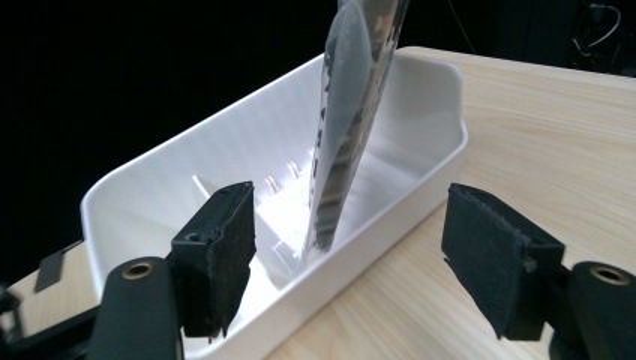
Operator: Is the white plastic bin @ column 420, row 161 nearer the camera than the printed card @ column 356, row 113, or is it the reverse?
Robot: The printed card is nearer the lens.
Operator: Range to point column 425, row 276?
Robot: It's about 8.2 in away.
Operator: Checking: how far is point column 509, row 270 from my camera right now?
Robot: Roughly 2.8 in from the viewpoint.
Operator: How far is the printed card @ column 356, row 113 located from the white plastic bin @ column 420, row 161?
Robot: 6.3 in or so.
